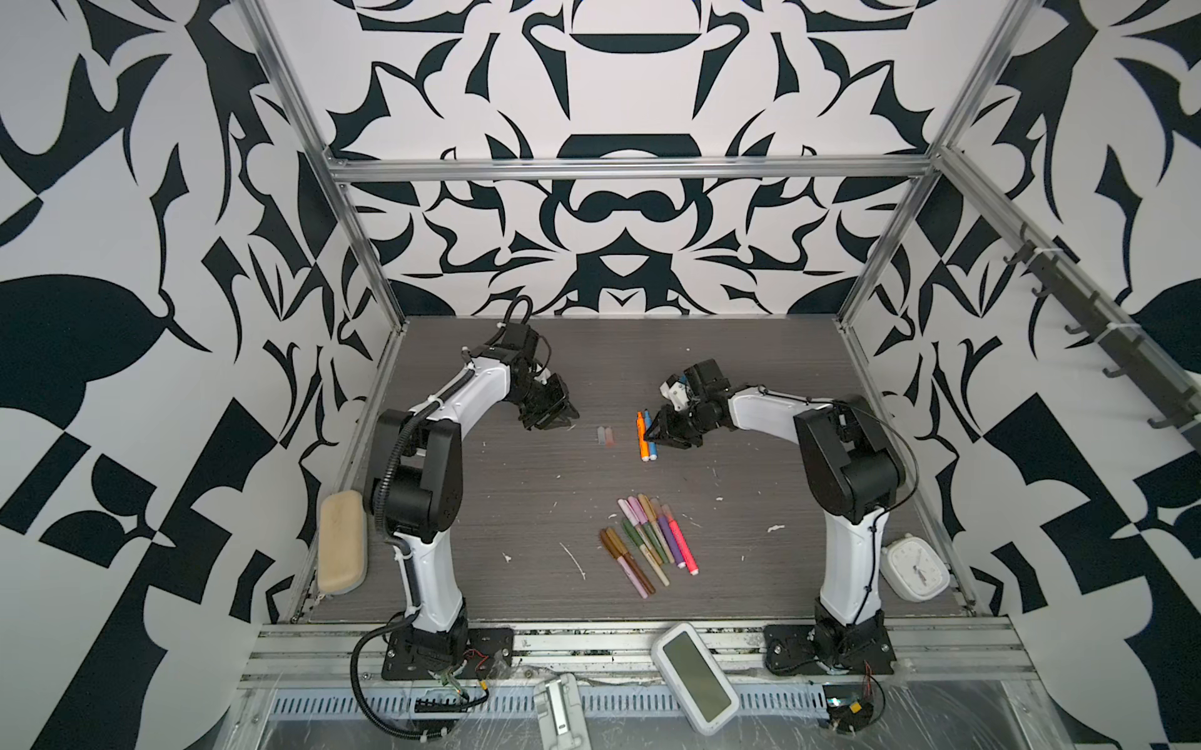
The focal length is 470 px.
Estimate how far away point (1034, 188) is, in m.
0.739
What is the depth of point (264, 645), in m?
0.773
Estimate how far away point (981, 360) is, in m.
0.837
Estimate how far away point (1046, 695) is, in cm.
72.0
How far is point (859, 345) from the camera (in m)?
1.237
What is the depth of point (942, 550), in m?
0.903
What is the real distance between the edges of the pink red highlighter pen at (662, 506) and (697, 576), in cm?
13.4
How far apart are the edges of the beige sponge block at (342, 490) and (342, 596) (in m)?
0.183
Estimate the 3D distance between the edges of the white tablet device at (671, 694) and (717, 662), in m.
0.080
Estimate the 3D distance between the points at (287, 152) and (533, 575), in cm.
89.8
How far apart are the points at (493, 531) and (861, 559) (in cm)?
60.6
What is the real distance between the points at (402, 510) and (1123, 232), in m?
0.955
